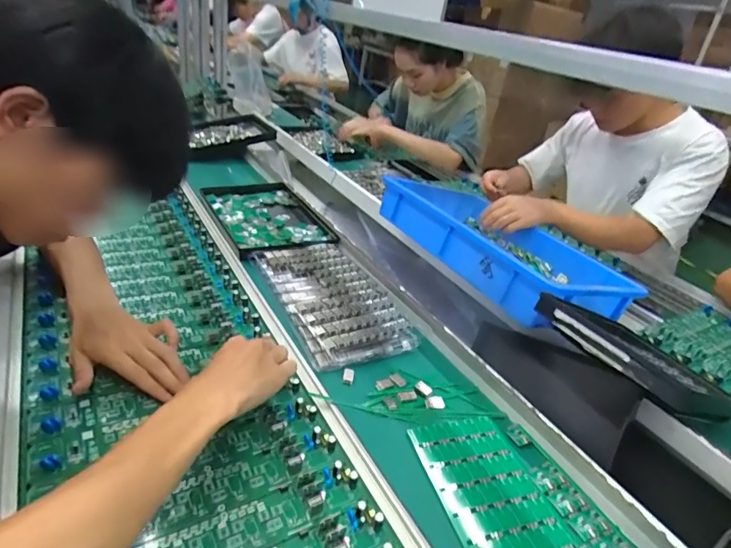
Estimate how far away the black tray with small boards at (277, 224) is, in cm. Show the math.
Edges: (200, 189), (337, 240)
True size ≈ 30.3 cm
Size in the image = √((337 − 200)² + (240 − 189)²) = 146 px
Focal length ≈ 460 px
Distance from the camera = focal length × true size ÷ size in the image = 460 × 30.3 ÷ 146 = 95.5 cm
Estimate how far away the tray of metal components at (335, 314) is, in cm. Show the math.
Edges: (254, 255), (417, 345)
True size ≈ 29.3 cm
Size in the image = √((417 − 254)² + (345 − 255)²) = 186 px
Distance from the camera = focal length × true size ÷ size in the image = 460 × 29.3 ÷ 186 = 72.5 cm
